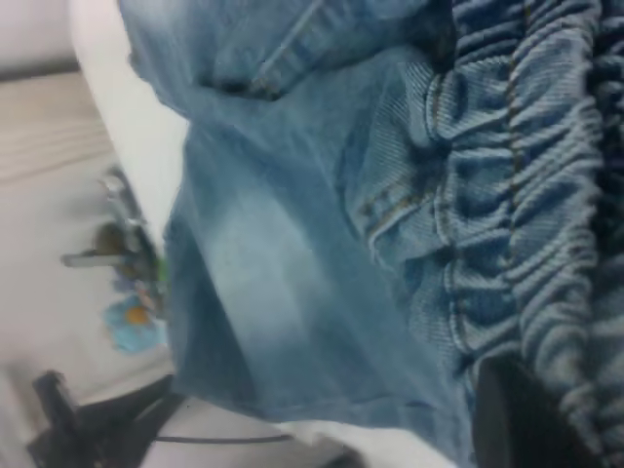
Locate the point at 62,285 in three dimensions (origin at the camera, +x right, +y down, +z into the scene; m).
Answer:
(-1.036, 0.192, 2.540)

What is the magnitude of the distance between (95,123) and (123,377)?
6.352 ft

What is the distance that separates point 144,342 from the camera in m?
2.382

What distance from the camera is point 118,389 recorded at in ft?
8.665

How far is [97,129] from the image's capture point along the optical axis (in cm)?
95.3

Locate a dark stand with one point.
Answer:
[88, 430]

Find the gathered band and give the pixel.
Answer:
[526,195]

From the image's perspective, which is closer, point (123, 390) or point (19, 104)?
point (19, 104)

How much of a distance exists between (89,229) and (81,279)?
1.547 ft

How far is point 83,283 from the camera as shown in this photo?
2.566m

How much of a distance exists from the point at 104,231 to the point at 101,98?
1442 mm

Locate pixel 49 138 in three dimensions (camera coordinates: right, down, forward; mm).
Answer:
(-395, -156, 918)

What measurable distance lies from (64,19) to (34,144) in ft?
0.629

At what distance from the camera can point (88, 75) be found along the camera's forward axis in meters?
0.855

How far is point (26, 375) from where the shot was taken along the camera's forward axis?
2514 mm

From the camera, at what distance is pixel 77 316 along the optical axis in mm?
2571

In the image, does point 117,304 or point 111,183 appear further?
point 117,304

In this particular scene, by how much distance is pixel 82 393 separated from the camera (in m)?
2.590

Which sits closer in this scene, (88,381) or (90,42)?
(90,42)
